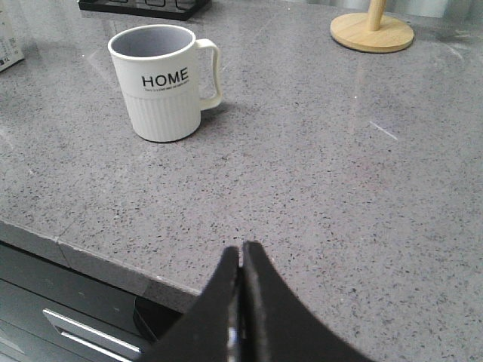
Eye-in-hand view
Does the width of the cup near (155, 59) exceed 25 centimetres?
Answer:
no
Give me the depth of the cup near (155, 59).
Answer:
The camera is 32.9 centimetres from the cup near (155, 59).
